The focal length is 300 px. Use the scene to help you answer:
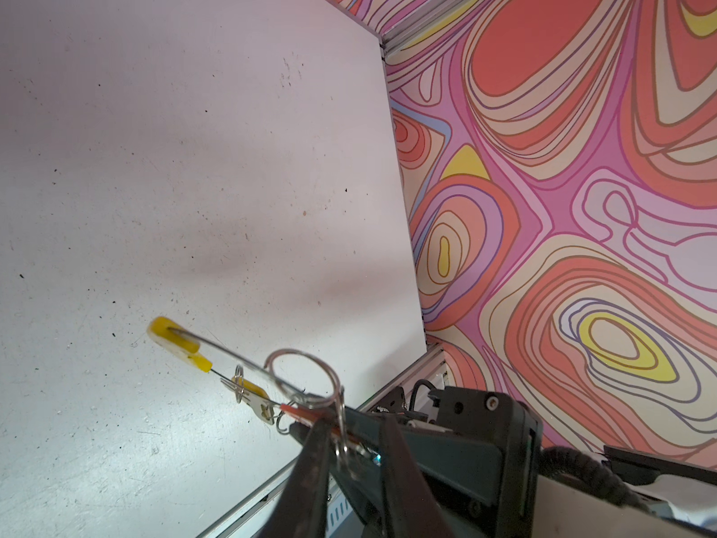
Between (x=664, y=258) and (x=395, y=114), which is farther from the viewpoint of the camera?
(x=395, y=114)

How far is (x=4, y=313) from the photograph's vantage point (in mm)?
234

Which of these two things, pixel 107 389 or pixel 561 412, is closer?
pixel 107 389

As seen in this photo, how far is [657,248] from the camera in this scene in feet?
1.67

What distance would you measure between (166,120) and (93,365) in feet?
0.82

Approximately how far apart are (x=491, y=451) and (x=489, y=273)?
621 millimetres

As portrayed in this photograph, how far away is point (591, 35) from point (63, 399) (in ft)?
2.85

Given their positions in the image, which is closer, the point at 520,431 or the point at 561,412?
the point at 520,431

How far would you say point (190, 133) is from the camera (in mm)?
356

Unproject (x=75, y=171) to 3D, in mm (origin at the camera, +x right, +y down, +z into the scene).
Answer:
(-262, -85, 274)

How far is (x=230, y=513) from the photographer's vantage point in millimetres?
352

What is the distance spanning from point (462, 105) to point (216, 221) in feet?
1.94

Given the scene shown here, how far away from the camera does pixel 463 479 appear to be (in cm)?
11.5

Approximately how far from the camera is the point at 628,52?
50.1 cm

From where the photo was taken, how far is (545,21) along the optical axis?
1.858 feet

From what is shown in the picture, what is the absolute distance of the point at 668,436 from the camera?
1.758 feet

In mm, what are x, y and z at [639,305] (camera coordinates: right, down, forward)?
(492, 59, 534)

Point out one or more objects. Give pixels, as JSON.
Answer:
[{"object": "yellow-tag key", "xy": [255, 388]}, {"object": "keyring", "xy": [176, 341]}, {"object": "bigger split ring", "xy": [300, 353]}, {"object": "small wire ring", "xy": [342, 442]}, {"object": "red tag", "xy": [308, 413]}]
